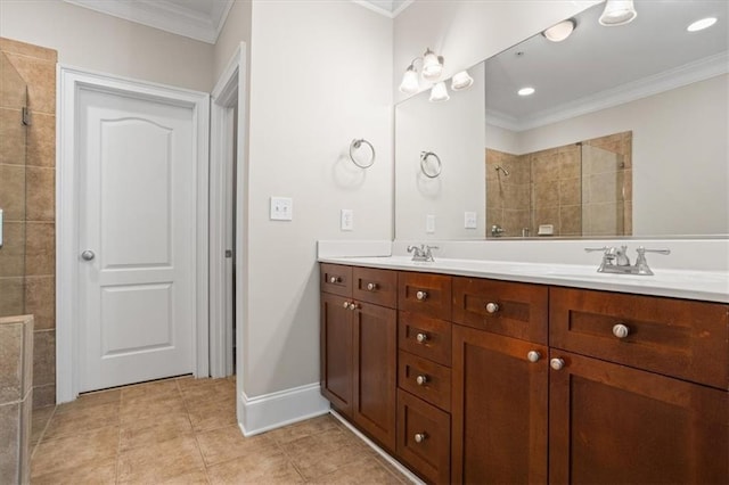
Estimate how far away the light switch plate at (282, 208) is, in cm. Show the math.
Endpoints: (281, 196), (281, 221)
Real size ≈ 13.0 cm
Size in the image = 221 − 196 = 25 px
Focal length ≈ 370 px
Depth = focal length × real size ÷ size in the image = 370 × 13.0 ÷ 25 = 192.4 cm
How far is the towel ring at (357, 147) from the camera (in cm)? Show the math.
Endpoints: (362, 138), (362, 169)
Real size ≈ 19.1 cm
Size in the image = 169 − 138 = 31 px
Depth = focal length × real size ÷ size in the image = 370 × 19.1 ÷ 31 = 228.0 cm
